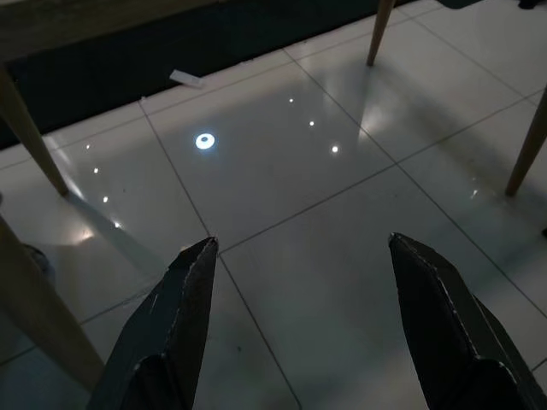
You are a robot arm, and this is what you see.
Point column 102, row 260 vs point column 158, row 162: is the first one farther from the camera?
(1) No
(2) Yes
(1) No
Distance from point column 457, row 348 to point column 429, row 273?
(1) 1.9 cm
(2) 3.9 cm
(1) 1.9 cm
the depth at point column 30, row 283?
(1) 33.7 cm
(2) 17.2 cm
(1) 33.7 cm
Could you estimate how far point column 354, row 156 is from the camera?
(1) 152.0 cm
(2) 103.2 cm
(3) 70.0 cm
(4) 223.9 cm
(2) 103.2 cm
